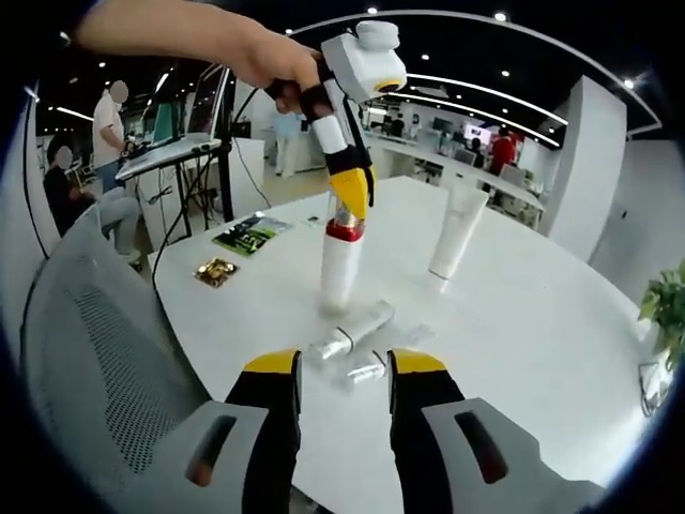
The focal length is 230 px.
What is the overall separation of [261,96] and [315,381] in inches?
190.12

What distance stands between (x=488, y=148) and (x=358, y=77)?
5.012 m

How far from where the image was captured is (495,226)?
706mm

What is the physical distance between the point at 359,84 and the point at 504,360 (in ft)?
1.266

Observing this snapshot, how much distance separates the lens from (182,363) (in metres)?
0.195

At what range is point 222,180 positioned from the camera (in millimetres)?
627

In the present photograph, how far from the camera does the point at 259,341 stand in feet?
0.803

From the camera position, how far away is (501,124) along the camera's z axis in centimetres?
395.2

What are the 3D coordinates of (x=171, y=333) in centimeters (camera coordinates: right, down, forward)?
(-23.3, 10.9, 22.5)

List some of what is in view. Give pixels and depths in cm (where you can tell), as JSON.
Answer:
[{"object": "white bottle", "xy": [340, 272], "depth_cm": 26.0}, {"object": "grey mesh chair", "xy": [97, 354]}, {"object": "white tube", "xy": [452, 230], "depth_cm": 31.0}]

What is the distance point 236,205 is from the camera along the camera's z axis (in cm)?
189.5

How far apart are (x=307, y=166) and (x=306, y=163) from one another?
0.064 m

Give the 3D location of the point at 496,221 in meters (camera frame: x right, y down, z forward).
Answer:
(0.617, -0.129, 0.767)

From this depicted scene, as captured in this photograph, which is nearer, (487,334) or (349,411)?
(349,411)

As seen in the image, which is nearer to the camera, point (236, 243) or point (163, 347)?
point (163, 347)

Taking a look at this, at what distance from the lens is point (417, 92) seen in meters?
4.568

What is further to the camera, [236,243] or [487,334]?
[236,243]

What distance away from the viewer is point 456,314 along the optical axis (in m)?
0.321
